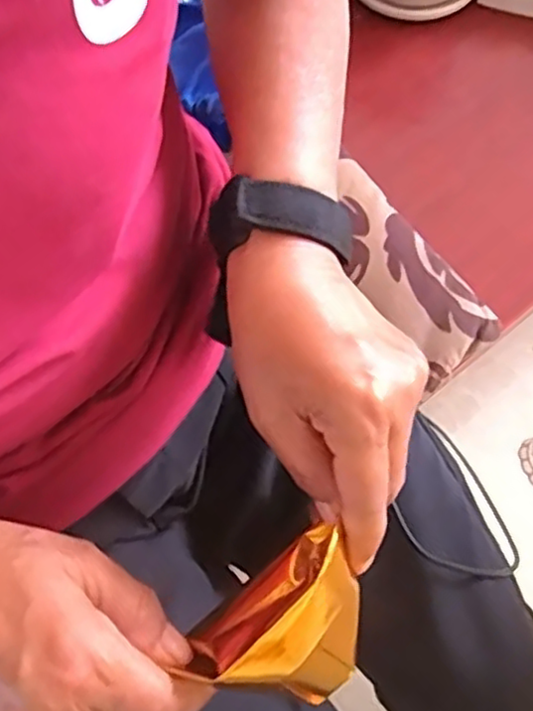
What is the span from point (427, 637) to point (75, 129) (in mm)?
378

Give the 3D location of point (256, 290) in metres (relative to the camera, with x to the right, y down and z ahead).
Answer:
(-0.004, -0.027, 0.274)

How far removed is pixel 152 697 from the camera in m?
0.260

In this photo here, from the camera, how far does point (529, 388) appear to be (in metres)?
0.890

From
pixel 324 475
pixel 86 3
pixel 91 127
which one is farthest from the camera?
pixel 324 475

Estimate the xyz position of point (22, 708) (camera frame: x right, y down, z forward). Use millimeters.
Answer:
(-82, 117, 245)

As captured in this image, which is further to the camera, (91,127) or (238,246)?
(238,246)

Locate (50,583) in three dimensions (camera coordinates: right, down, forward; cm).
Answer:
(-7.9, 8.1, 25.9)

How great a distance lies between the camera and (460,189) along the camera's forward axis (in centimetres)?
67.0

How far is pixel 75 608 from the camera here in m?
0.258

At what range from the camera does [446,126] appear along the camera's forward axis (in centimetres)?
66.8

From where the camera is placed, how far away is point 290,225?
27.6 cm

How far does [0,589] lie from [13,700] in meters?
0.035

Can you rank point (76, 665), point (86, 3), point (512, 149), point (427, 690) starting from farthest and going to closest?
point (512, 149) > point (427, 690) > point (76, 665) > point (86, 3)

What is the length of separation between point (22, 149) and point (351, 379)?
0.445ft

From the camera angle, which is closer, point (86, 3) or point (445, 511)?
point (86, 3)

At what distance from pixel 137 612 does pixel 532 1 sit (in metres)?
0.713

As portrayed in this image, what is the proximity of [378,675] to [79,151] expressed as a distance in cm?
42.0

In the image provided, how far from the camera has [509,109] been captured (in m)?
0.684

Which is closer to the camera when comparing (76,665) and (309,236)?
(76,665)

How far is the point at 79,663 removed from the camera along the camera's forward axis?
0.812 feet

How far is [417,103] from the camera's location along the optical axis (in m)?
0.674

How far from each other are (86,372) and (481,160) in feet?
1.681
